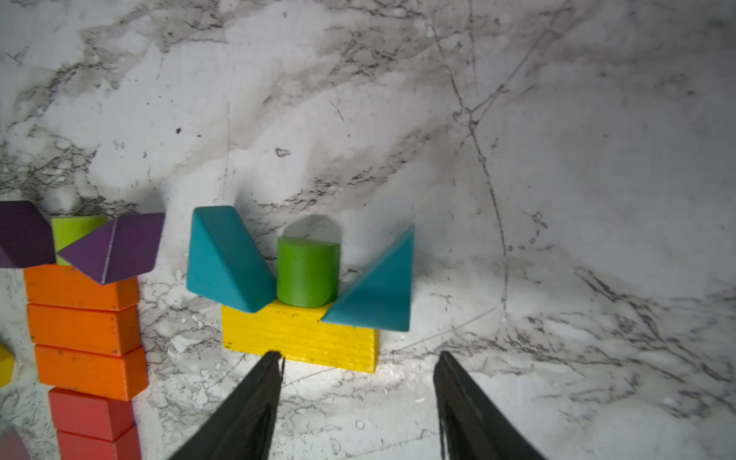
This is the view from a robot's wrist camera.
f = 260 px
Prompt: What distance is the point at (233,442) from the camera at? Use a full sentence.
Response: In camera coordinates, the point at (233,442) has a depth of 2.5 in.

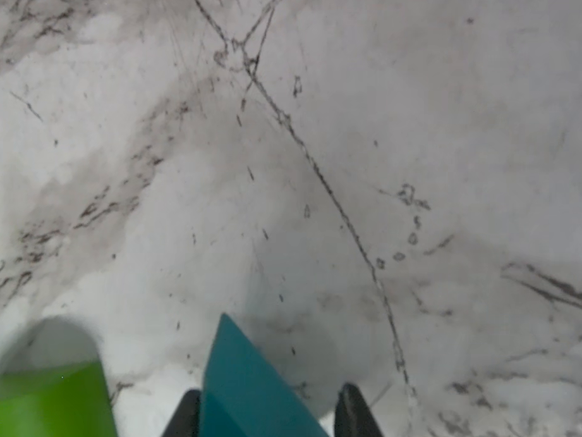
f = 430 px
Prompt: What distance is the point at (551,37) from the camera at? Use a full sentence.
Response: In camera coordinates, the point at (551,37) has a depth of 3.8 in.

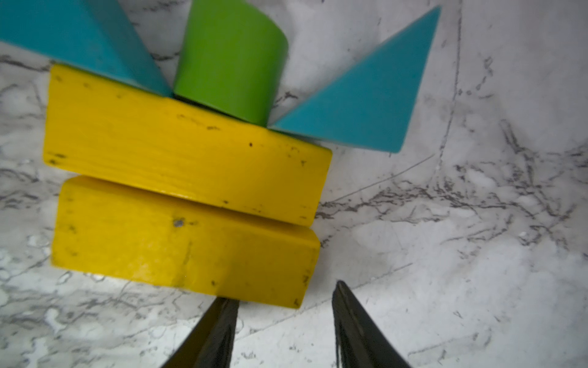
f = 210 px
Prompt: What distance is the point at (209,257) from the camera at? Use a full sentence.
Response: In camera coordinates, the point at (209,257) has a depth of 2.9 in.

